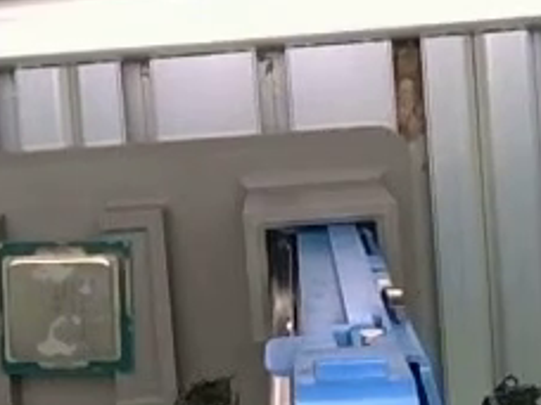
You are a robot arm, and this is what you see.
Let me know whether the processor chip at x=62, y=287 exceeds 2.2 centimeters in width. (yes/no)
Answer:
Yes
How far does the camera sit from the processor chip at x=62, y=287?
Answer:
About 25.8 centimeters
